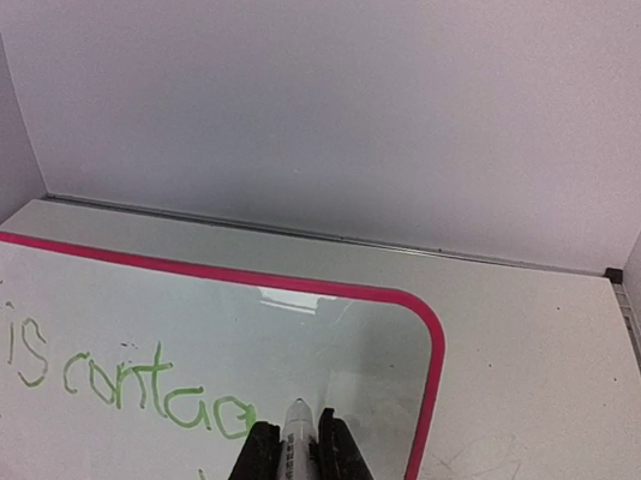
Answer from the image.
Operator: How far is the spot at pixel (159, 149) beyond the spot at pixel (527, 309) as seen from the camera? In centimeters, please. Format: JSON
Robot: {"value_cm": 16.7}
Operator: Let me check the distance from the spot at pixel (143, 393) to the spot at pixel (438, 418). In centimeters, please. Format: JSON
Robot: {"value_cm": 29.7}
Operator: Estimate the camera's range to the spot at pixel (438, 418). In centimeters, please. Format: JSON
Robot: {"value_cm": 37.8}
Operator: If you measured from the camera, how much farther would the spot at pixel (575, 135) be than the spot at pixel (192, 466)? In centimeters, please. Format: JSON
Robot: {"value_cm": 27.4}
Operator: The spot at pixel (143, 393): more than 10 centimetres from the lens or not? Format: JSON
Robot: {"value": true}
